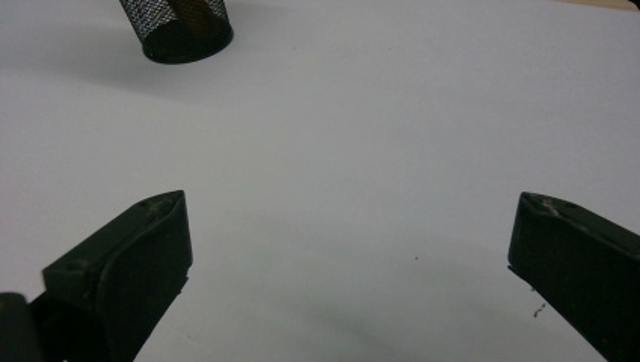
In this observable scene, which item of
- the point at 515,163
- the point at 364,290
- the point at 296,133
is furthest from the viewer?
the point at 296,133

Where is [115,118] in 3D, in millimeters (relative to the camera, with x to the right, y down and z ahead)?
(-145, -44, 232)

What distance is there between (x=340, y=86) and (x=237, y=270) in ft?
0.49

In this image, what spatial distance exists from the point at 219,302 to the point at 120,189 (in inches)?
3.85

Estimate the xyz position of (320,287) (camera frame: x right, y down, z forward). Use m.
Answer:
(0.001, 0.046, 0.142)

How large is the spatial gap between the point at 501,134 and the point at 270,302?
162 millimetres

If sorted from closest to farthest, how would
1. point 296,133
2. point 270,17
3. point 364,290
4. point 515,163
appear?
1. point 364,290
2. point 515,163
3. point 296,133
4. point 270,17

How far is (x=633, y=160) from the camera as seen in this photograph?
0.18 metres

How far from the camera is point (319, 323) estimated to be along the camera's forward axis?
0.13 m

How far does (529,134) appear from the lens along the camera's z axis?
0.19 metres

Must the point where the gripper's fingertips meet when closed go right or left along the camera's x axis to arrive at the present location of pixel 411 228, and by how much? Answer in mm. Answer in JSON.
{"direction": "right", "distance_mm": 36}

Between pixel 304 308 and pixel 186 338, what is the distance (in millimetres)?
49

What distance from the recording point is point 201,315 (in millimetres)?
137

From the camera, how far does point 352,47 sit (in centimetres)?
27.7

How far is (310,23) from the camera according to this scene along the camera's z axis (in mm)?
313

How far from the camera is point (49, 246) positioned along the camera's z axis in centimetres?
16.4

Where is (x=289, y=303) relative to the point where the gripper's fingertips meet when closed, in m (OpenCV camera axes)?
(-0.022, 0.046, 0.026)

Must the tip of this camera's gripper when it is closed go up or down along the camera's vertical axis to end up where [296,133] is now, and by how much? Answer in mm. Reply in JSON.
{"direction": "up", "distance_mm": 36}

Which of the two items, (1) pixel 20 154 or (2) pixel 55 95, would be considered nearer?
(1) pixel 20 154

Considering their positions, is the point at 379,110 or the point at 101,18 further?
the point at 101,18

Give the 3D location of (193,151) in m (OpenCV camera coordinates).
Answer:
(-0.078, -0.018, 0.204)

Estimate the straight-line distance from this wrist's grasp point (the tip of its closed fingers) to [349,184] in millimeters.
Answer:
67

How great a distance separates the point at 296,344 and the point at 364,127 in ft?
0.43

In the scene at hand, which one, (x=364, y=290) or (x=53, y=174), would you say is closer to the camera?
(x=364, y=290)

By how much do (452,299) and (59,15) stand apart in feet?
1.57

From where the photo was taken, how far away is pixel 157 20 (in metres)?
0.25

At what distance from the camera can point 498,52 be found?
0.843ft
